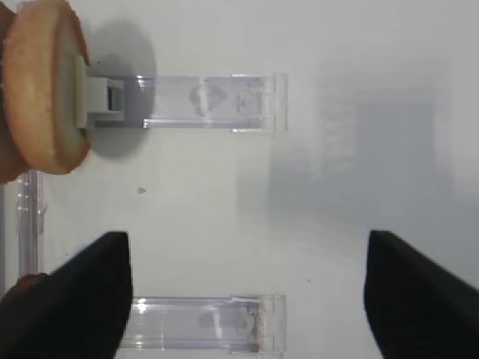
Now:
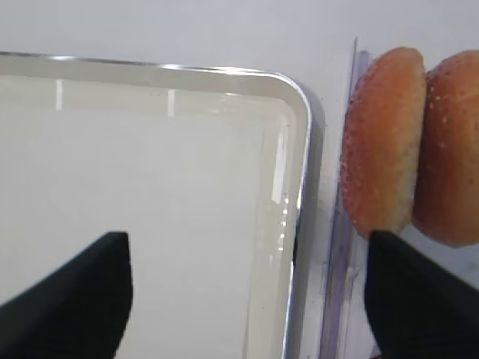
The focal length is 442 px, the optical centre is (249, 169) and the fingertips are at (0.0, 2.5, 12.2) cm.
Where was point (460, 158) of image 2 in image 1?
[7, 95]
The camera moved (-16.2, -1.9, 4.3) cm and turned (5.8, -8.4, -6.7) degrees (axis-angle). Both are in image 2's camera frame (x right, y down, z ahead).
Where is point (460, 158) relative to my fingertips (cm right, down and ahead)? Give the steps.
In image 1: (7, 95)
Lens distortion: small
Corrected for the turn = (7, 95) rotated by (-5.8, 8.4, 6.7) degrees = (95, 122)
Shift in x = 95 − 460 = -365 px
Pixels from centre = 95 − 249 = -154 px
Depth = (focal length × move right − pixels from centre × move ahead) ÷ shift = (442 × (-16.2) − (-154) × 4.3) ÷ (-365) = (-7160.4 − (-662.2)) ÷ (-365) = -6498.2 ÷ (-365) = 17.8 cm
Right of the camera = (x − centre x) × depth ÷ focal length = (460 − 249) × 17.8 ÷ 442 = 8.5 cm
Down from the camera = (y − centre y) × depth ÷ focal length = (158 − 169) × 17.8 ÷ 442 = -0.4 cm
Offset = (right, down, depth) − fingertips = (8.5, -0.4, 17.8) − (0.0, 2.5, 12.2) = (8.5, -2.9, 5.6) cm
Between the fingers? no
